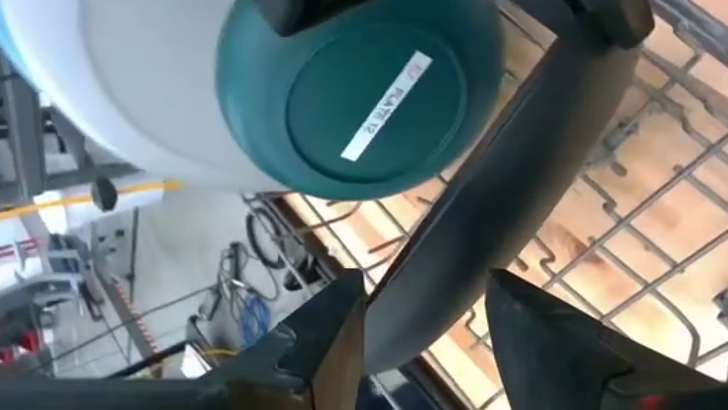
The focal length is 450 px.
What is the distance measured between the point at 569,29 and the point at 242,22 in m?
0.180

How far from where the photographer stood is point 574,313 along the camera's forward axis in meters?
0.078

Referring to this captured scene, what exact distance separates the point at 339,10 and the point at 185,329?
3261 millimetres

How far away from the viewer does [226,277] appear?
8.312 feet

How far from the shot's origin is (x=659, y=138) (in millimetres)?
279

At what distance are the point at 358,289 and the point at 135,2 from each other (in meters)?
0.219

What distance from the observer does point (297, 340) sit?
0.068m

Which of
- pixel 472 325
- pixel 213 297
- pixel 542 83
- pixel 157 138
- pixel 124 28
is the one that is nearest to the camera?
pixel 542 83

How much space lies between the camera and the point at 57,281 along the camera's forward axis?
11.565 ft

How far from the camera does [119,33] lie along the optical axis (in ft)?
0.792

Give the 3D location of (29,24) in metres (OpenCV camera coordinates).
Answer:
(-0.163, -0.088, 0.228)

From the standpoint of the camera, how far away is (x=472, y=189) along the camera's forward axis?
0.107m

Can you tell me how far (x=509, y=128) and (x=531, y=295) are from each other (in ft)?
0.132

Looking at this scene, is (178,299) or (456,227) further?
(178,299)

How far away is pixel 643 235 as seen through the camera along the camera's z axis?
30.1cm

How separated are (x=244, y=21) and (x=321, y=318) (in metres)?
0.206

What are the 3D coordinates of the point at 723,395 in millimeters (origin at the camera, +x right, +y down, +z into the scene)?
(34, 18, 39)

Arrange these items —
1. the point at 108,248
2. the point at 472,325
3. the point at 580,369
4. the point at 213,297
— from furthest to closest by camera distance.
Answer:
the point at 108,248 → the point at 213,297 → the point at 472,325 → the point at 580,369

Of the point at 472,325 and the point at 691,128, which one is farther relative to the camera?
the point at 472,325

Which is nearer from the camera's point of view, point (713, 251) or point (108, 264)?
point (713, 251)

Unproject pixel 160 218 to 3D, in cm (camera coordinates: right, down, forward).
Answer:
(-134.8, 8.8, 304.1)

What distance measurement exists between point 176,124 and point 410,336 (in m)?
0.230

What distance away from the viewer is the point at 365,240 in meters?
0.506
